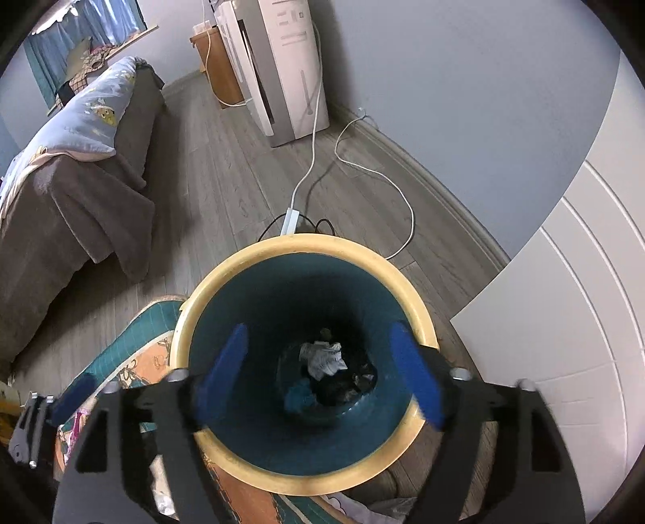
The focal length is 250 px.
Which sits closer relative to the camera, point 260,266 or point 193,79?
point 260,266

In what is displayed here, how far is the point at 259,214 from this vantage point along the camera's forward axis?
0.66 metres

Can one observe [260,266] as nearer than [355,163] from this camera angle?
Yes

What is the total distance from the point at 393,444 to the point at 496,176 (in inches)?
17.79

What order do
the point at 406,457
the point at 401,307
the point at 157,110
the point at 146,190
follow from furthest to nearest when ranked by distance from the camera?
the point at 157,110
the point at 146,190
the point at 406,457
the point at 401,307

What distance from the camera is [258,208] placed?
26.43 inches

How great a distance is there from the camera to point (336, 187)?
666 millimetres

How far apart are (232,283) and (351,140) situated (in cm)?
70.0

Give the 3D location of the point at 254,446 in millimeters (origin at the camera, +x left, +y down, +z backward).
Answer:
(70, 196, -206)

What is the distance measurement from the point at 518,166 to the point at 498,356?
0.32 meters

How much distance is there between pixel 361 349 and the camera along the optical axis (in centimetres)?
40.8

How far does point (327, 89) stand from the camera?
2.559 ft

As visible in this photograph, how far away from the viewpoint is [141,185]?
26.87 inches

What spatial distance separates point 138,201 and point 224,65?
899mm

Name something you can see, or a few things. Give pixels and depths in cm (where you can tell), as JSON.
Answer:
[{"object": "pillow", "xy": [83, 129]}, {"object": "white cabinet", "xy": [564, 322]}, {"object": "power strip", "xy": [290, 219], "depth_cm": 53.8}, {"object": "white appliance", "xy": [282, 69], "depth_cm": 57.9}]

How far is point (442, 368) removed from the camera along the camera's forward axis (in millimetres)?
77

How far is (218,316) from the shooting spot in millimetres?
267

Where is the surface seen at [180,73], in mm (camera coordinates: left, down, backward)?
(1588, -2174, -1870)
